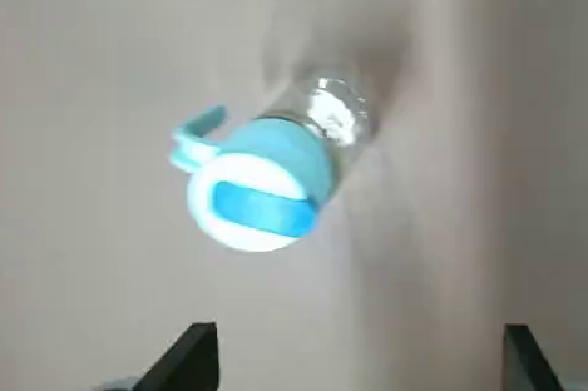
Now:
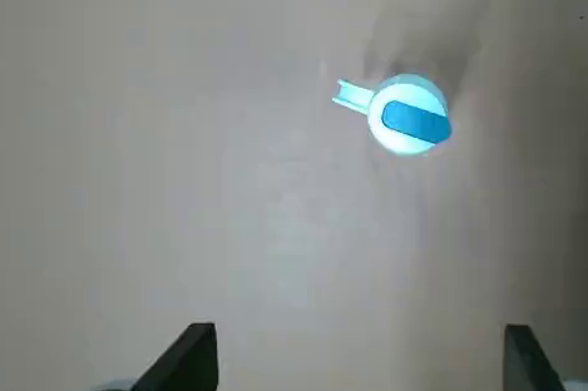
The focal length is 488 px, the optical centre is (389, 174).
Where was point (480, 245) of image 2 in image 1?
[433, 284]
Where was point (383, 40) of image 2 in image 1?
[283, 37]
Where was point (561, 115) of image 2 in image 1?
[528, 124]
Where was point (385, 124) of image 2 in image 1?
[219, 214]
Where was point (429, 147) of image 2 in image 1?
[286, 244]
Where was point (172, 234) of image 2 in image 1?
[67, 282]
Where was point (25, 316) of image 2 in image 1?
out of view
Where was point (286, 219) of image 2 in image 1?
[195, 262]
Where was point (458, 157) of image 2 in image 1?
[396, 182]
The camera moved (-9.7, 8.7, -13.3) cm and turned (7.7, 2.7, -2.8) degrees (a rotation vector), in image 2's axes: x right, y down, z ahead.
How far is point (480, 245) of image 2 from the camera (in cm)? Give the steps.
Match in image 1: (433, 284)
Lens distortion: small
Without the rotation = (433, 284) rotated by (-7.7, -2.7, 2.8) degrees = (404, 357)
Shift in y = 357 - 245 = 112 px
Pixels from centre = 357 - 174 = 183 px
Depth = (focal length * move down - pixels from centre * move ahead) / shift = (488 * 8.7 - 183 * (-13.3)) / 112 = (4245.6 - (-2433.9)) / 112 = 6679.5 / 112 = 59.6 cm
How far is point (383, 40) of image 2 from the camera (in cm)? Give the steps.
Match in image 1: (283, 37)
Lens distortion: small
Without the rotation = (283, 37) rotated by (-7.7, -2.7, 2.8) degrees = (267, 99)
Shift in x = 267 - 383 = -116 px
Pixels from centre = 267 - 389 = -122 px
Depth = (focal length * move right - pixels from centre * move ahead) / shift = (488 * (-9.7) - (-122) * (-13.3)) / (-116) = (-4733.6 - 1622.6) / (-116) = -6356.2 / (-116) = 54.8 cm
